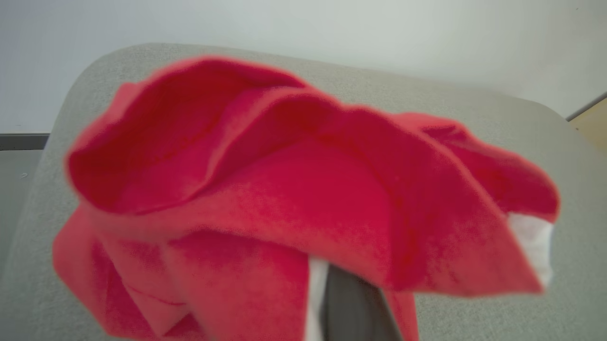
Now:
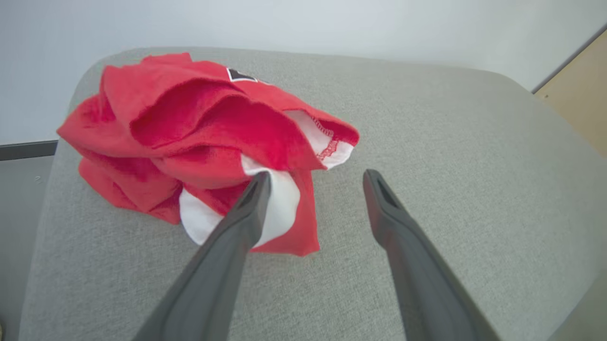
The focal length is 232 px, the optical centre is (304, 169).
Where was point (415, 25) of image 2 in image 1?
[473, 46]
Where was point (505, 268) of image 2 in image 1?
out of view
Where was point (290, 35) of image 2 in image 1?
[332, 44]
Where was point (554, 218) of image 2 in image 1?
out of view
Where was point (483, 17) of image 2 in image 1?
[547, 45]
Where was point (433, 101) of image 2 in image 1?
[501, 145]
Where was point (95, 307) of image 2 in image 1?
out of view
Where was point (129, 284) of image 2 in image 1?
out of view
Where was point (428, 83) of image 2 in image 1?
[491, 119]
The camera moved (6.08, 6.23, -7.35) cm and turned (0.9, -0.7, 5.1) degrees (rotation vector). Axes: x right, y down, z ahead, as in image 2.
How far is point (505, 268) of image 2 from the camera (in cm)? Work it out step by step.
Same point in image 1: out of view, so can't triangulate
Depth by eye ≈ 24.3 cm
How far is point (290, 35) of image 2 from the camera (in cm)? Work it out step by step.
Same point in image 1: (332, 44)
Lens distortion: small
Without the rotation = (332, 44) rotated by (-0.9, 0.7, -5.1) degrees = (324, 46)
Shift in x = 324 - 290 = 34 px
Pixels from centre = 324 - 304 = 20 px
Depth = (focal length · move right - pixels from centre · move ahead) / shift = (232 · 6.08 - 20 · (-7.35)) / 34 = (1410.56 - (-147)) / 34 = 1557.56 / 34 = 45.8 cm
